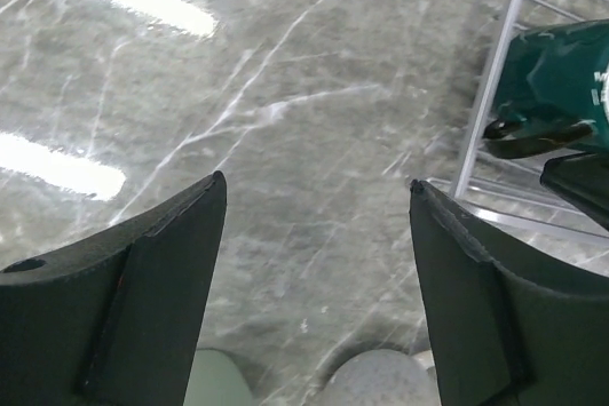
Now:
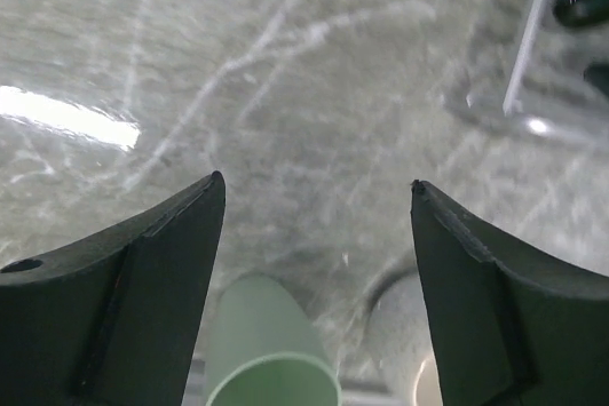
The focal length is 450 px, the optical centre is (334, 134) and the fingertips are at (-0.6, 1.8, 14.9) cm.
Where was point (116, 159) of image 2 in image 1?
[69, 228]
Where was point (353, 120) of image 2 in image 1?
[309, 195]
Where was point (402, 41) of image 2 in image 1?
[359, 120]
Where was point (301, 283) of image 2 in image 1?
[252, 357]
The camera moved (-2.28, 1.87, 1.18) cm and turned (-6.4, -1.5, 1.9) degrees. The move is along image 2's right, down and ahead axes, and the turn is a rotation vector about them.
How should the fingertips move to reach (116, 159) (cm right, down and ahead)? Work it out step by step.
In image 1: (69, 228)
Lens distortion: small
With the camera's turn undone = (69, 228) rotated by (6.4, 1.5, -1.9) degrees = (91, 184)
Parallax in x = 91 - 116 = -25 px
Pixels from centre = 91 - 334 = -243 px
Depth = (focal length · move right - pixels from centre · move ahead) / parallax = (450 · (-2.28) - (-243) · 1.18) / (-25) = (-1026 - (-286.74)) / (-25) = -739.26 / (-25) = 29.6 cm
Right of the camera ≈ -14.6 cm
Down from the camera ≈ 1.7 cm
Offset = (right, down, depth) - fingertips = (-14.6, 1.7, 29.6) - (-0.6, 1.8, 14.9) = (-14.0, -0.1, 14.7) cm
If I closed now, would that point be between the fingertips? no
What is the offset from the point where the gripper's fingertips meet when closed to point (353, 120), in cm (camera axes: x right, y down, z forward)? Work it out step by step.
In image 1: (309, 195)
Lens distortion: small
With the camera's turn undone = (309, 195) rotated by (6.4, 1.5, -1.9) degrees = (322, 145)
Parallax in x = 322 - 353 = -31 px
Pixels from centre = 322 - 334 = -12 px
Depth = (focal length · move right - pixels from centre · move ahead) / parallax = (450 · (-2.28) - (-12) · 1.18) / (-31) = (-1026 - (-14.16)) / (-31) = -1011.84 / (-31) = 32.6 cm
Right of the camera = (x - centre x) · depth / focal length = (353 - 334) · 32.6 / 450 = 1.4 cm
Down from the camera = (y - centre y) · depth / focal length = (120 - 134) · 32.6 / 450 = -1.0 cm
Offset = (right, down, depth) - fingertips = (1.4, -1.0, 32.6) - (-0.6, 1.8, 14.9) = (2.0, -2.8, 17.7) cm
If I closed now, would that point be between the fingertips? no
